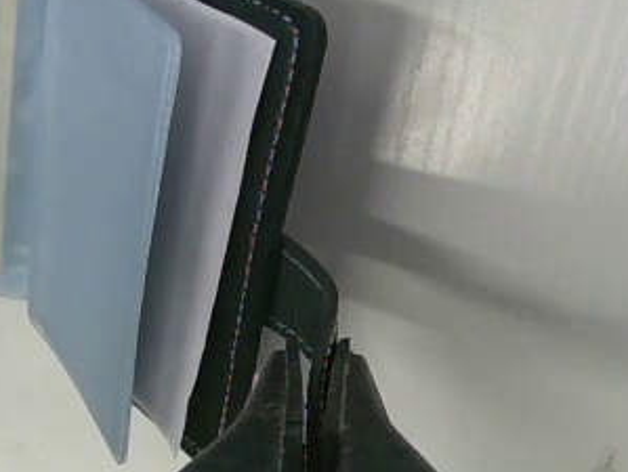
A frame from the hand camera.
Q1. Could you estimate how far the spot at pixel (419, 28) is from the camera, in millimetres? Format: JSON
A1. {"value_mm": 154}

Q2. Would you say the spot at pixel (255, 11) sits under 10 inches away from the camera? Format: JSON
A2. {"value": true}

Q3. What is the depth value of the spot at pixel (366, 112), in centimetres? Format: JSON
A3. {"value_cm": 16.4}

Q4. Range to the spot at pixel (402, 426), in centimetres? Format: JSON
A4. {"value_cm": 19.1}

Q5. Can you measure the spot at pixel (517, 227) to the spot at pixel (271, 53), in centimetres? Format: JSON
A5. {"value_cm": 6.2}

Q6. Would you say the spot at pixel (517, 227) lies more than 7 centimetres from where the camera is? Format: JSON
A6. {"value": true}

